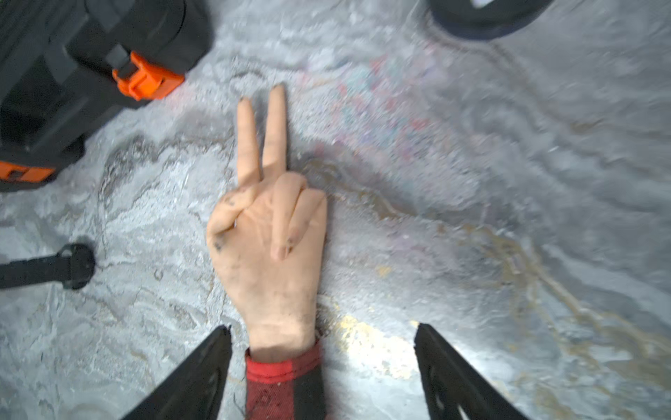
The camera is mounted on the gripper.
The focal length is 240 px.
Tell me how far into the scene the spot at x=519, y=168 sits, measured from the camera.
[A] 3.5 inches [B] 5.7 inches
B
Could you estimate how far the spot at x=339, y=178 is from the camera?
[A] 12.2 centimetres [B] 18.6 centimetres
B
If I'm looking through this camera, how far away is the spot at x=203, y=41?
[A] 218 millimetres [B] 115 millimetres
A
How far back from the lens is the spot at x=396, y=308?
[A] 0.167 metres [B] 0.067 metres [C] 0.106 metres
A
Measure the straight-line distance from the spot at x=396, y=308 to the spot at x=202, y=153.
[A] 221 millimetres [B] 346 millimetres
A
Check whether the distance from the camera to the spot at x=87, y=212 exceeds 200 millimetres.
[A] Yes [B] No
A
